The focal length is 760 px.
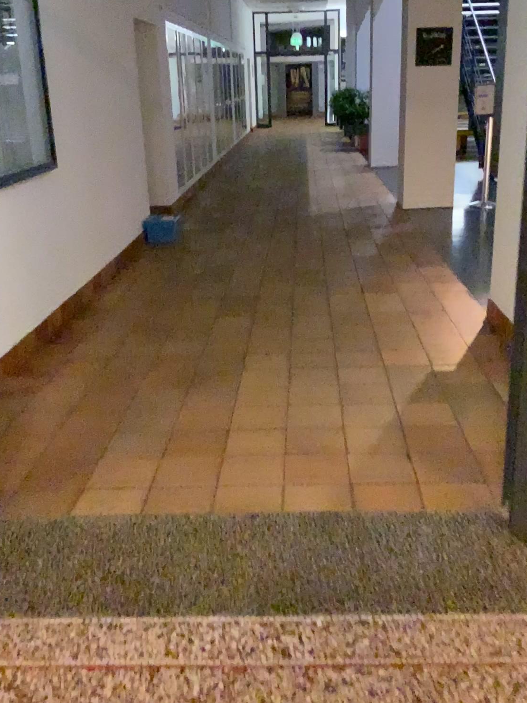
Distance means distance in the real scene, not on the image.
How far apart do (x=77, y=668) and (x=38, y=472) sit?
1121 mm

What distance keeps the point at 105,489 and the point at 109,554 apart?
41 centimetres

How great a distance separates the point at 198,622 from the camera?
2178 millimetres

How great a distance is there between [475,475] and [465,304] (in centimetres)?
220

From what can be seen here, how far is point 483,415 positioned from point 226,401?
117 cm

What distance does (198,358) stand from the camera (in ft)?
13.6

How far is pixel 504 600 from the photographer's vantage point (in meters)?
2.19

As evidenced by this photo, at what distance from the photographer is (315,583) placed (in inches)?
90.8

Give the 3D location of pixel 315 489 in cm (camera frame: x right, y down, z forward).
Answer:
(19, 50, 279)

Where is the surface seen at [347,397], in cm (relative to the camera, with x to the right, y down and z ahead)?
(40, 22, 357)

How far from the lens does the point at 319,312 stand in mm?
4836

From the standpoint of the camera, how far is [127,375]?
12.9 feet

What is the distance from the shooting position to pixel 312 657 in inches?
79.5

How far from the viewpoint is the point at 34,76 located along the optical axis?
4449mm

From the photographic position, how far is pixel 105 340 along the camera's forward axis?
4.49m

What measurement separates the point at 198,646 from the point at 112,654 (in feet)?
0.74

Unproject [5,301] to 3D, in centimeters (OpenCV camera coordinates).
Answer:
(-136, -27, 405)

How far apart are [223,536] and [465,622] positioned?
0.82 m
